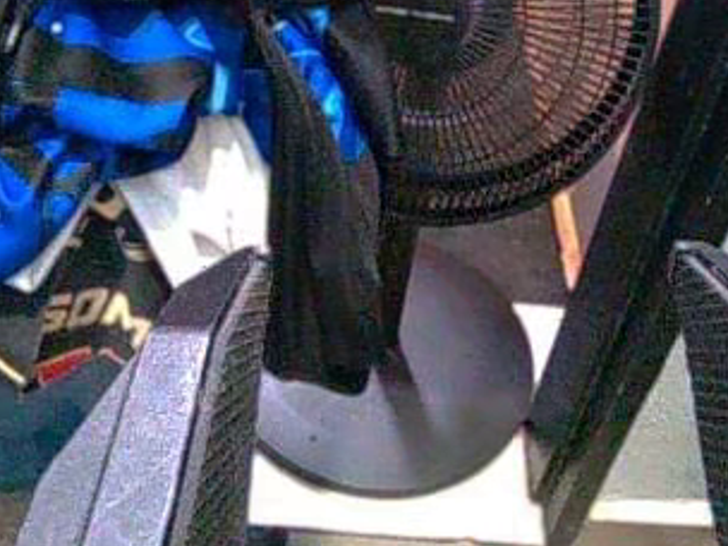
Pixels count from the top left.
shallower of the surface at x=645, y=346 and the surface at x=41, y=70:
the surface at x=41, y=70
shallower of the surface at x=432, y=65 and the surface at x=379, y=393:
the surface at x=432, y=65
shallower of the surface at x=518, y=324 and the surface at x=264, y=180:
the surface at x=264, y=180
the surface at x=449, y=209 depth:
0.764 meters
